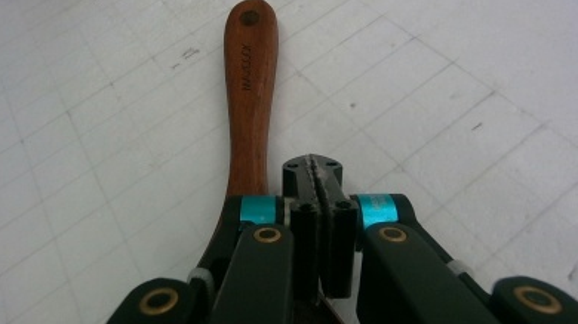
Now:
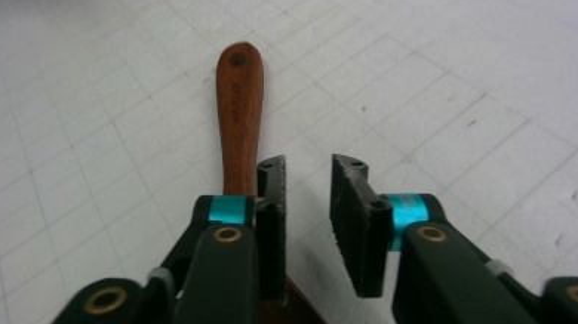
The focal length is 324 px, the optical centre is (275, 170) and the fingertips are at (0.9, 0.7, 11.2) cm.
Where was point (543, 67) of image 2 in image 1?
[563, 60]
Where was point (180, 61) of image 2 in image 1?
[147, 42]
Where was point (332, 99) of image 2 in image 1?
[317, 93]
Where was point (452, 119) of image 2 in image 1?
[455, 120]
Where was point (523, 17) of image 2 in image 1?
out of view
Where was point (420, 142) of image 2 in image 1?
[416, 148]
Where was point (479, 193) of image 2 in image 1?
[481, 212]
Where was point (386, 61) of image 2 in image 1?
[381, 48]
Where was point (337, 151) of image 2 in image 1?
[316, 153]
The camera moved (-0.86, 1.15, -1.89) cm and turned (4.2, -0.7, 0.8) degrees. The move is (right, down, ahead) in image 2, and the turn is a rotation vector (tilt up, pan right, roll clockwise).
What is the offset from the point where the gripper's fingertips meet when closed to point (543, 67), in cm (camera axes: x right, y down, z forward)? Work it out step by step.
In image 1: (563, 60)
Lens distortion: small
Without the rotation = (563, 60) rotated by (-4.2, 0.7, -0.8) degrees = (562, 81)
Parallax in x = 562 − 543 = 19 px
Pixels from centre = 562 − 275 = 287 px
Depth = (focal length × move right − pixels from centre × move ahead) ÷ parallax = (324 × (-0.86) − 287 × (-1.89)) ÷ 19 = (-278.64 − (-542.43)) ÷ 19 = 263.79 ÷ 19 = 13.9 cm
Right of the camera = (x − centre x) × depth ÷ focal length = (543 − 275) × 13.9 ÷ 324 = 11.5 cm
Down from the camera = (y − centre y) × depth ÷ focal length = (67 − 170) × 13.9 ÷ 324 = -4.4 cm
From the fingertips = (right, down, depth) − fingertips = (11.5, -4.4, 13.9) − (0.9, 0.7, 11.2) = (10.6, -5.1, 2.7) cm
Between the fingers? no
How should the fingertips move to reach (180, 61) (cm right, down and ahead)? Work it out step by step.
In image 1: (147, 42)
Lens distortion: small
Without the rotation = (147, 42) rotated by (-4.2, 0.7, -0.8) degrees = (153, 71)
Parallax in x = 153 − 180 = -27 px
Pixels from centre = 153 − 275 = -122 px
Depth = (focal length × move right − pixels from centre × move ahead) ÷ parallax = (324 × (-0.86) − (-122) × (-1.89)) ÷ (-27) = (-278.64 − 230.58) ÷ (-27) = -509.22 ÷ (-27) = 18.9 cm
Right of the camera ≈ -5.6 cm
Down from the camera ≈ -6.5 cm
From the fingertips = (right, down, depth) − fingertips = (-5.6, -6.5, 18.9) − (0.9, 0.7, 11.2) = (-6.5, -7.2, 7.7) cm
Between the fingers? no
